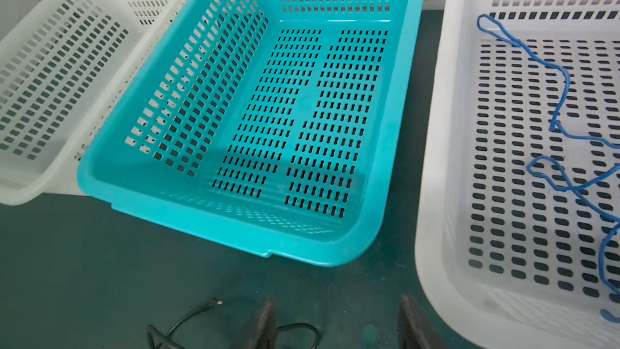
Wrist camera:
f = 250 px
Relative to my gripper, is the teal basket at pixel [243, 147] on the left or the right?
left

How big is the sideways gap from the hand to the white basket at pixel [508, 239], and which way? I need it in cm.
14.8cm right

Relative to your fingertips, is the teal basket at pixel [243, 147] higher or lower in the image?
higher

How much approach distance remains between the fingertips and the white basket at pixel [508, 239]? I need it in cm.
10.3cm

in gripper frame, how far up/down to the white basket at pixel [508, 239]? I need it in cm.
6.4cm down

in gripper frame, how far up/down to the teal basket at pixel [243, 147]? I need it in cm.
4.1cm down

